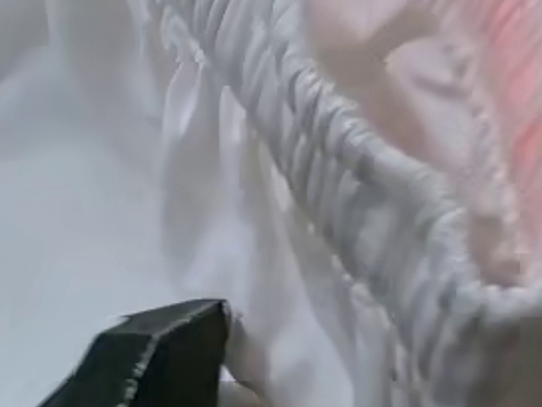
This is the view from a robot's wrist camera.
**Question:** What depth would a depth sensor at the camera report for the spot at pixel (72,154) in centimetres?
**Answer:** 16.8 centimetres

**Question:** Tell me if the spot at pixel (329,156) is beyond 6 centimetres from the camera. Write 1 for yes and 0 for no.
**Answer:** 1

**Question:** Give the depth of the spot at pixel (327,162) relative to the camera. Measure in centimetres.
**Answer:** 8.2 centimetres

